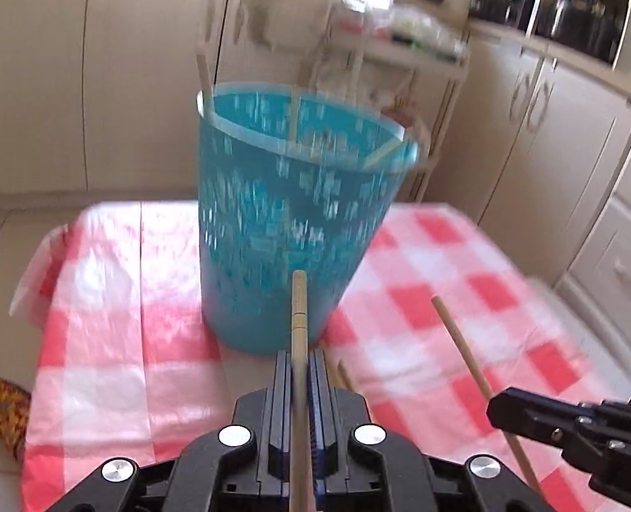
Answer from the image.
1. So how far is the surface at 214,442 from the surface at 447,146? Tell me briefly.
About 125 cm.
2. How far does the surface at 133,30 lie from the point of view of this shot? Tell me briefly.
Around 75 cm.
3. What's the z-distance of the surface at 123,449 from the camera? Answer in a sentence.
It's roughly 17 cm from the lens.
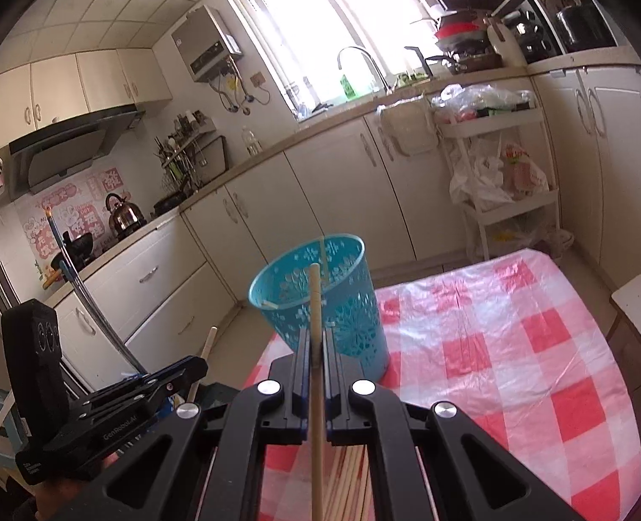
4. So how far is the surface at 173,173 from the surface at 376,239? Tell me briefly.
About 156 cm.
5. How far does the surface at 376,239 lie from the point of view of this shot? Tell me briefly.
Around 114 cm.
6. What's the z-distance of the surface at 257,322 from the camera? Answer in a sentence.
It's roughly 142 cm from the lens.
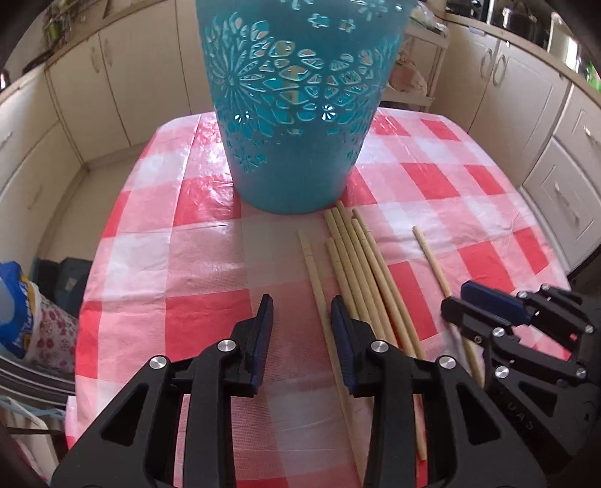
7. So how far is the surface at 118,221 from the surface at 189,97? Tell me briefly.
About 91 cm.
8. How far does the surface at 391,258 lie from the point of view of this shot? Tell me briefly.
Around 15 cm.
9. What's the z-distance of the surface at 429,235 from the camera? Answer in a sentence.
It's roughly 17 cm from the lens.
